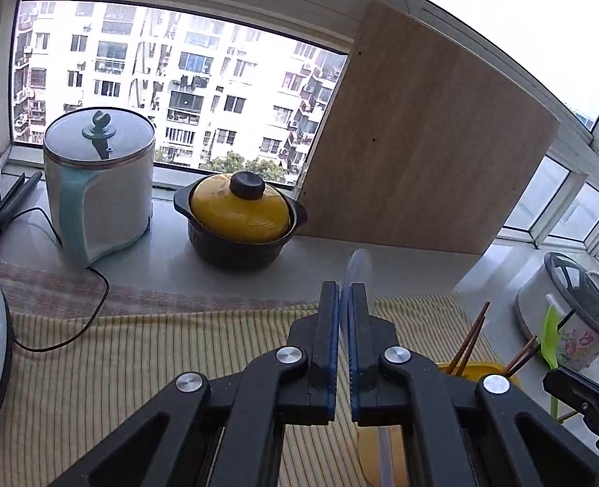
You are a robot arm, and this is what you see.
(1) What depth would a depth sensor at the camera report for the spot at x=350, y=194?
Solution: ~54.6 centimeters.
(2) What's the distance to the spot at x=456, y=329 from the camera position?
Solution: ~50.4 centimeters.
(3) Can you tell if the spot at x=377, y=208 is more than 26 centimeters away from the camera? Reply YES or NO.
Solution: YES.
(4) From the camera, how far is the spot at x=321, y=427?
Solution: ~32.1 centimeters.
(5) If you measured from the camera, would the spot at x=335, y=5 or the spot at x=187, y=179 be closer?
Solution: The spot at x=335, y=5.
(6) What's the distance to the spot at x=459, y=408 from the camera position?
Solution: ~6.2 centimeters.
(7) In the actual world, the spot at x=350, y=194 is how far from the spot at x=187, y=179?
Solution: ~29.8 centimeters.
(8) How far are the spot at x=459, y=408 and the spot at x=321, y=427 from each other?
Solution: ~31.0 centimeters.
